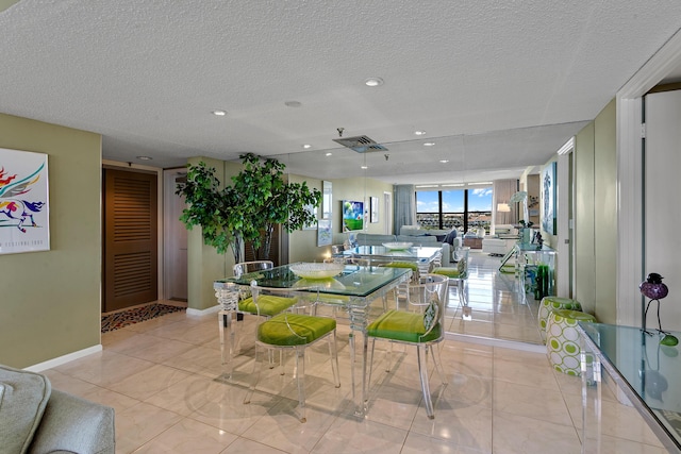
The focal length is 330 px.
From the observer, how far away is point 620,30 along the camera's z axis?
1514 mm

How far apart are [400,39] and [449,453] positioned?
87.1 inches

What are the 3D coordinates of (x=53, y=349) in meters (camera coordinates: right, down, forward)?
(-2.62, 1.12, 2.99)

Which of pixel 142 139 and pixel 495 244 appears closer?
pixel 142 139

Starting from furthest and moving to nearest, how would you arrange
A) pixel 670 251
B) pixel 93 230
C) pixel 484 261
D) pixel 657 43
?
pixel 484 261, pixel 93 230, pixel 670 251, pixel 657 43

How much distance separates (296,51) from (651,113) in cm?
227

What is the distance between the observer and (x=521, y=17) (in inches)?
55.2

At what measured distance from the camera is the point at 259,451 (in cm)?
186

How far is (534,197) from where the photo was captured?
550cm

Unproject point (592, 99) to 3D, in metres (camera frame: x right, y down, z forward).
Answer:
(1.87, -0.95, 2.43)

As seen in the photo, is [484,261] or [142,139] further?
[484,261]

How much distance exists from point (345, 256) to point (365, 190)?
0.93 metres

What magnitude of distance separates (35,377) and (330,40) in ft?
5.96

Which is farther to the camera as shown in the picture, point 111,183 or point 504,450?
point 111,183

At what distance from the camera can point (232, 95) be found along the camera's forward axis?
2.32 m

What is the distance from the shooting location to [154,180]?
17.3ft

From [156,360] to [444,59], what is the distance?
11.2 feet

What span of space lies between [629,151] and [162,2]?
2794 mm

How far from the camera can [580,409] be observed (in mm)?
2209

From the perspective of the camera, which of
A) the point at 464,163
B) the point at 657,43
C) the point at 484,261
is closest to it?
the point at 657,43

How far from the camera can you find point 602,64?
185 cm

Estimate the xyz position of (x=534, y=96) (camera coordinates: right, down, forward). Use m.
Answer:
(1.41, -0.95, 2.37)

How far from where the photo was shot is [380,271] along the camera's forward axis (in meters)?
3.12
